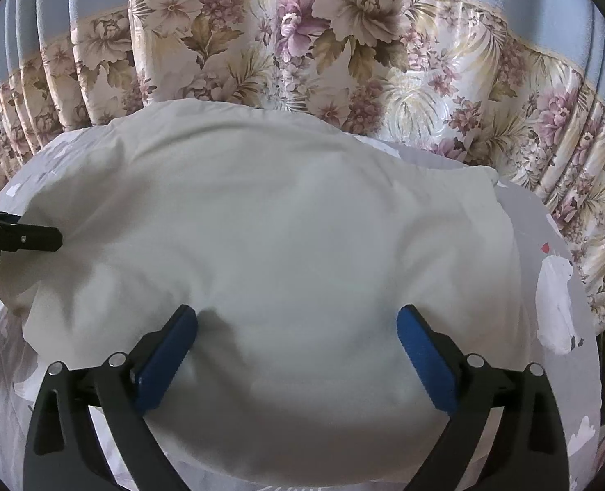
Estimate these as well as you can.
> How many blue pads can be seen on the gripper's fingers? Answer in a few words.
Two blue pads
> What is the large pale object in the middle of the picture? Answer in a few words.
A pillow
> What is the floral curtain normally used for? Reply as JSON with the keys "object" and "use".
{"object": "floral curtain", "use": "covering a window to block light and give privacy"}
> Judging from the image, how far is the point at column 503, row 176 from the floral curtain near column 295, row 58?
Approx. 41.1 cm
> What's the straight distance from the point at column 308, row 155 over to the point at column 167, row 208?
Approx. 10.3 cm
